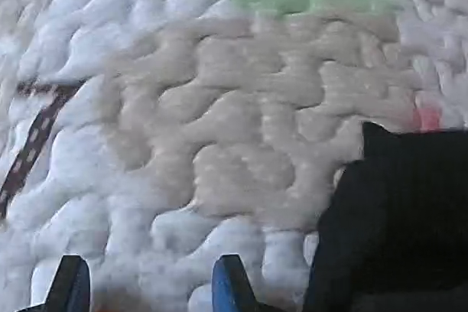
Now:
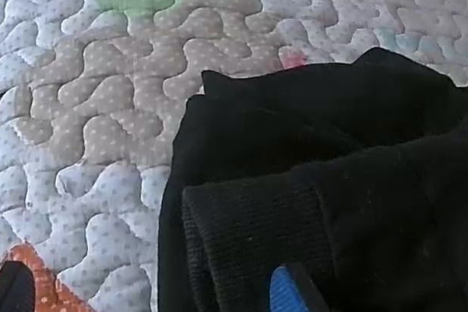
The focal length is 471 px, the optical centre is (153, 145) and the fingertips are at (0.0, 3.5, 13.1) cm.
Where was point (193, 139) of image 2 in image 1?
[366, 226]
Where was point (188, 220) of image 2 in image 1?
out of view
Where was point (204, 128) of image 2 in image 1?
[383, 214]
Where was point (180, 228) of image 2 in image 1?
out of view
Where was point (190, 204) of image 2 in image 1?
out of view
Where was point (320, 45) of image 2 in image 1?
[451, 96]
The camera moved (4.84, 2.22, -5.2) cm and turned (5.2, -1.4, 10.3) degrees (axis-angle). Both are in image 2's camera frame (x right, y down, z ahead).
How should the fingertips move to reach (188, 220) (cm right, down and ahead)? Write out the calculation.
Match in image 1: out of view, so can't triangulate
Estimated depth: about 13.8 cm
Right of the camera = (x - centre x) * depth / focal length = (188 - 153) * 13.8 / 471 = 1.0 cm
Down from the camera = (y - centre y) * depth / focal length = (220 - 145) * 13.8 / 471 = 2.2 cm
Offset = (right, down, depth) - fingertips = (1.0, 2.2, 13.8) - (0.0, 3.5, 13.1) = (1.0, -1.3, 0.7) cm
Between the fingers? maybe
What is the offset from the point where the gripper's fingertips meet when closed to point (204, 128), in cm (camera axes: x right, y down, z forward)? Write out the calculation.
Match in image 1: (383, 214)
Lens distortion: too large to triangulate
Estimated depth: about 16.1 cm
Right of the camera = (x - centre x) * depth / focal length = (204 - 153) * 16.1 / 471 = 1.7 cm
Down from the camera = (y - centre y) * depth / focal length = (128 - 145) * 16.1 / 471 = -0.6 cm
Offset = (right, down, depth) - fingertips = (1.7, -0.6, 16.1) - (0.0, 3.5, 13.1) = (1.7, -4.1, 3.0) cm
Between the fingers? no
